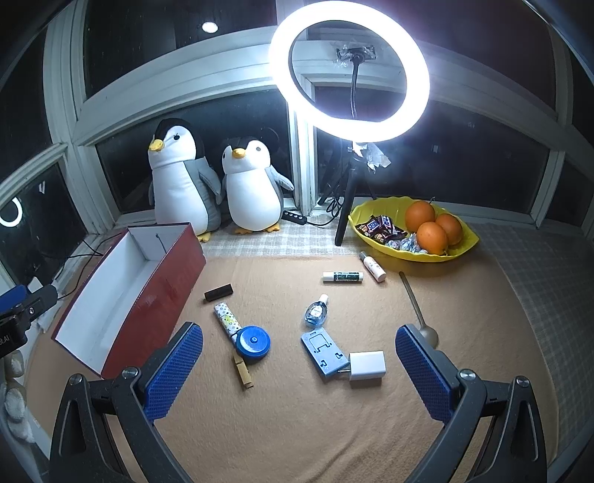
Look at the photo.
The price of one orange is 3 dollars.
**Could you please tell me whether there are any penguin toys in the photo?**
Yes, there are penguin toys by the window.

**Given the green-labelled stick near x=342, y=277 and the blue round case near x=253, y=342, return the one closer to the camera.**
the blue round case

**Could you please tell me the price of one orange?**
One orange costs 3 dollars.

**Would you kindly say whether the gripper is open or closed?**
It is open.

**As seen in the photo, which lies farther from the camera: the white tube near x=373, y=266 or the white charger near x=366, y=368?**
the white tube

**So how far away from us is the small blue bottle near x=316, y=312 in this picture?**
13.4 inches

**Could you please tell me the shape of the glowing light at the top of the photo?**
The glowing light is shaped like a ring.

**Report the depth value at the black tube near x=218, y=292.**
15.2 inches

